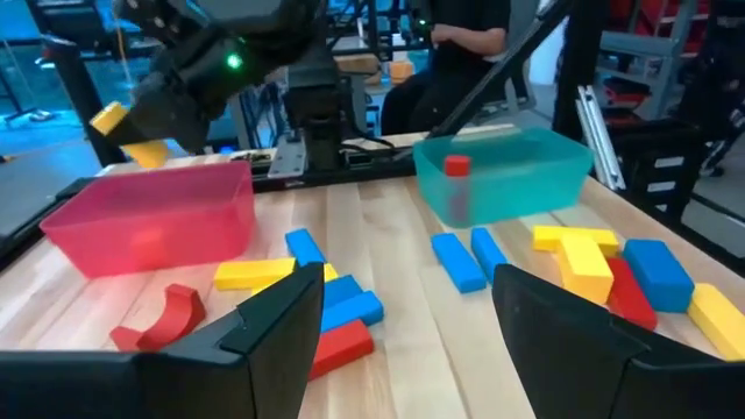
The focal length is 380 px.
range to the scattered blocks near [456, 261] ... 35 centimetres
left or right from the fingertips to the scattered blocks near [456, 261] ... right
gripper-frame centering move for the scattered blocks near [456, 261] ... right by 6 centimetres / down by 11 centimetres
